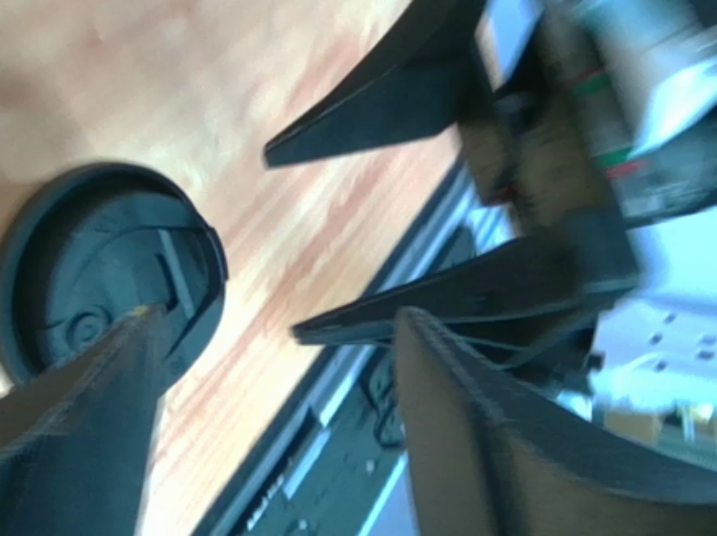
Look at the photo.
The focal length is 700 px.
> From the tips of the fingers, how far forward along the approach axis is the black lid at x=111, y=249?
The approach-axis offset between the TCP and the black lid at x=111, y=249 is 5.6 cm.
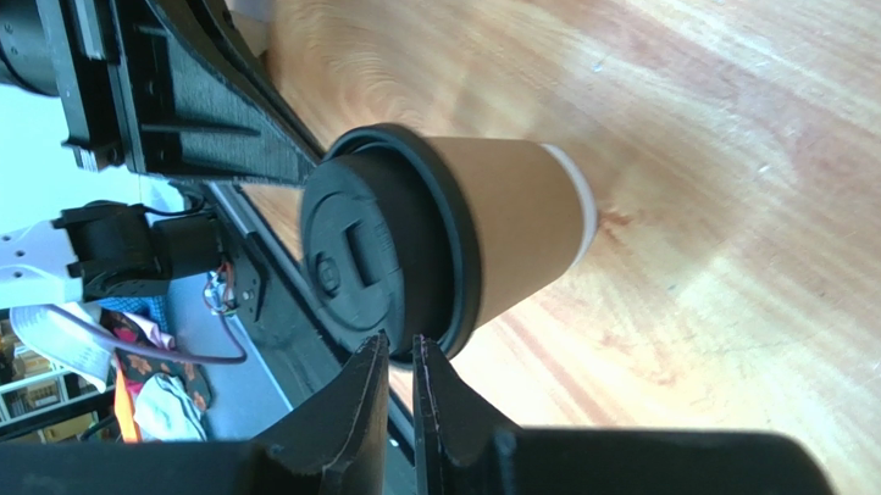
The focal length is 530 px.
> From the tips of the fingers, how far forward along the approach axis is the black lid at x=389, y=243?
The approach-axis offset between the TCP and the black lid at x=389, y=243 is 2.6 cm.
